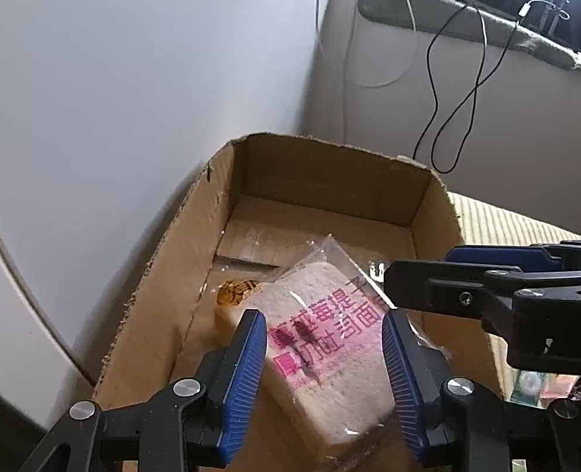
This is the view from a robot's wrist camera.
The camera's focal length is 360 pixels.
[request] Report the depth value at the surface at (x=153, y=145). Measure in inches.
[reply] 7.4 inches
[request] Could you estimate how far the surface at (x=531, y=186) is from the camera? Measure in inches.
[reply] 24.5 inches
[request] For this image, determine the depth of the surface at (x=542, y=464). Measure in inches.
[reply] 2.0 inches
[request] For my depth test, please say which of the surface at (x=403, y=330) and the surface at (x=191, y=417) is the farther object.
[reply] the surface at (x=403, y=330)
[request] Estimate the camera's range to the surface at (x=243, y=66). Measure in inches.
[reply] 11.2 inches
